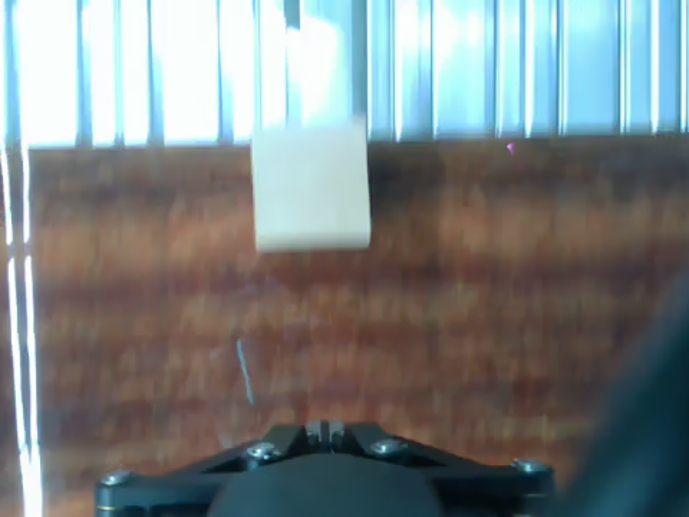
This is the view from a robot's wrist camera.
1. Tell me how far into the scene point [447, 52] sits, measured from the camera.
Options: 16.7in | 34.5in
16.7in
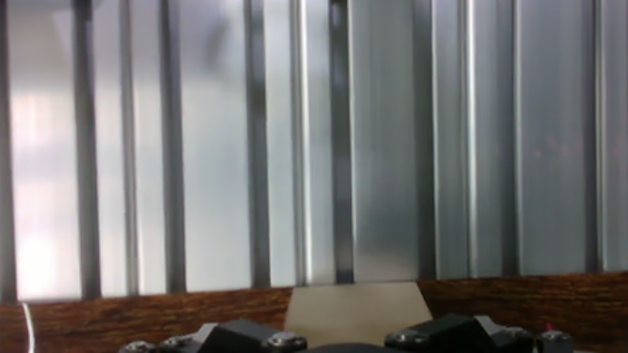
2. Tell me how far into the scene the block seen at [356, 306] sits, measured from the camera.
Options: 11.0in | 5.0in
11.0in
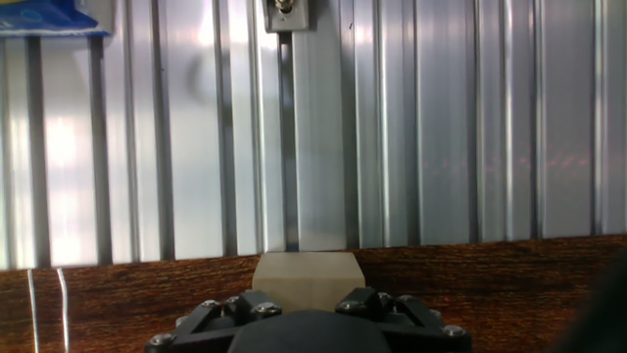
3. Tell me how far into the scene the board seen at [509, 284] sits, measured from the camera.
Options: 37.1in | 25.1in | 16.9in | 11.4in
11.4in
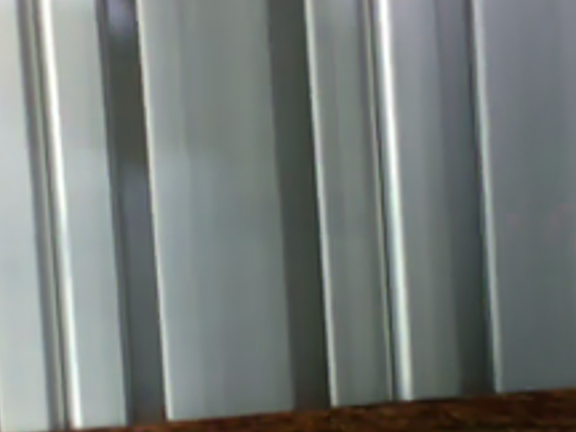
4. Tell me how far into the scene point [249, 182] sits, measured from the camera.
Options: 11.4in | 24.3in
11.4in
